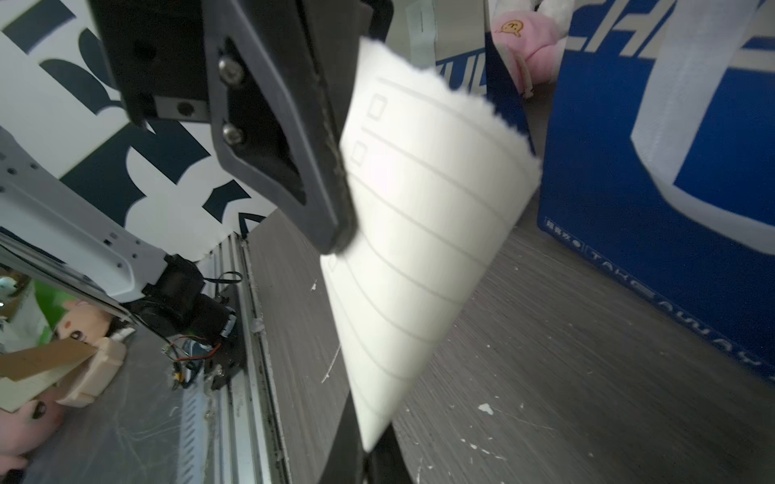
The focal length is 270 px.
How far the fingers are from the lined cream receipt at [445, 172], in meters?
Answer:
0.079 m from the fingertips.
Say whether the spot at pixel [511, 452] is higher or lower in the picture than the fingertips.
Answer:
The spot at pixel [511, 452] is lower in the picture.
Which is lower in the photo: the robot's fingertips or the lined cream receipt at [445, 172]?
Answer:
In the photo, the robot's fingertips appear lower than the lined cream receipt at [445, 172].
